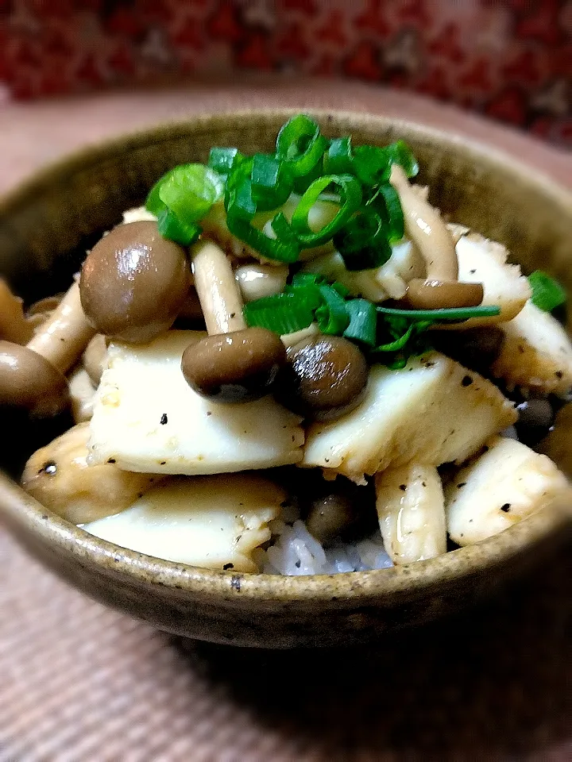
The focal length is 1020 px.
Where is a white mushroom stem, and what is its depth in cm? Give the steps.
Position in the image: (426, 230)
Endpoints: (393, 164), (452, 280)
Size in pixels = √((452 - 393)² + (280 - 164)²) = 130 px
True size ≈ 2.7 cm
Depth = focal length · true size / size in pixels = 1020 · 2.7 / 130 = 21.2 cm
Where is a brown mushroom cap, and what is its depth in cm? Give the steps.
Position in the image: (133, 282)
Endpoints: (117, 338), (151, 222)
Size in pixels = √((151 - 117)² + (338 - 222)²) = 121 px
True size ≈ 2.3 cm
Depth = focal length · true size / size in pixels = 1020 · 2.3 / 121 = 19.4 cm
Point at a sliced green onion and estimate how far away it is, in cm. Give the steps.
Position in the image: (442, 313)
Endpoints: (377, 311), (500, 313)
Size in pixels = √((500 - 377)² + (313 - 311)²) = 123 px
True size ≈ 2.3 cm
Depth = focal length · true size / size in pixels = 1020 · 2.3 / 123 = 19.1 cm
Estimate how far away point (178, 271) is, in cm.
19.5
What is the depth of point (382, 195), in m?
0.206
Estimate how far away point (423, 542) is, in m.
0.190
